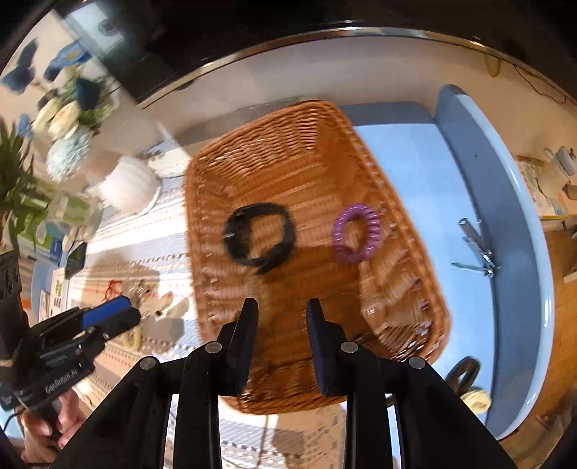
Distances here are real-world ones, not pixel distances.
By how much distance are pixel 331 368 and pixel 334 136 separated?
0.723ft

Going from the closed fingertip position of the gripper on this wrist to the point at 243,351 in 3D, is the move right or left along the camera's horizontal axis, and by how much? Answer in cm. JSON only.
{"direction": "left", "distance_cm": 1.7}

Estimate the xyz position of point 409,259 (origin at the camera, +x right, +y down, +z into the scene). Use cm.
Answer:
(9.3, 1.0, 14.7)

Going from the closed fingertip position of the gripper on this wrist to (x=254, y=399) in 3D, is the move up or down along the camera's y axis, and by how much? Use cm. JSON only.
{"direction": "down", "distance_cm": 8.2}

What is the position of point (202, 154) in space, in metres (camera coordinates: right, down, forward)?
(-0.099, -0.111, 0.241)

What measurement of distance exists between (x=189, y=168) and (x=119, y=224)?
28.0 cm

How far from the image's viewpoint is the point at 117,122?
0.28 meters

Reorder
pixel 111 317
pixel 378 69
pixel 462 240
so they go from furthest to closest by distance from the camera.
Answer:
1. pixel 378 69
2. pixel 462 240
3. pixel 111 317

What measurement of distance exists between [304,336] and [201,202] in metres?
0.18

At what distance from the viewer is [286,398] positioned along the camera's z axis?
135mm

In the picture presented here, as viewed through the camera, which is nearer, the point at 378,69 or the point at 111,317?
the point at 111,317

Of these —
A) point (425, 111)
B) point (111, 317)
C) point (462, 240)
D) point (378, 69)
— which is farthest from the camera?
point (425, 111)

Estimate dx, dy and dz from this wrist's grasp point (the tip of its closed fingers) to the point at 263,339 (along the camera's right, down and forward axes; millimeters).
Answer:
(-21, 54, 74)

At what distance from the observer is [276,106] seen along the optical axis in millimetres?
287

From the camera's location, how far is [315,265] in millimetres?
212

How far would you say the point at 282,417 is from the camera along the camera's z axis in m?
0.18

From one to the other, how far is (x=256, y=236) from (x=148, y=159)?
0.31m

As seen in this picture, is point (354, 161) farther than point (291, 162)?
No

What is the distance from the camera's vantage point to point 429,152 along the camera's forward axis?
0.23 metres

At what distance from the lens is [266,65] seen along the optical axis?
23.0cm

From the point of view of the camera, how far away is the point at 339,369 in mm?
71

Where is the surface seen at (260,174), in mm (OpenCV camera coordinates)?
(-30, -91, 273)

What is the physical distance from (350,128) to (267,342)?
0.23 metres

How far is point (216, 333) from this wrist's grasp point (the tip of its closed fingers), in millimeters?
80

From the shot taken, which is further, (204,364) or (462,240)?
(462,240)

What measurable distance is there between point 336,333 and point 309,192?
0.18 metres

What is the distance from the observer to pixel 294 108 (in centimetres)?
22.3
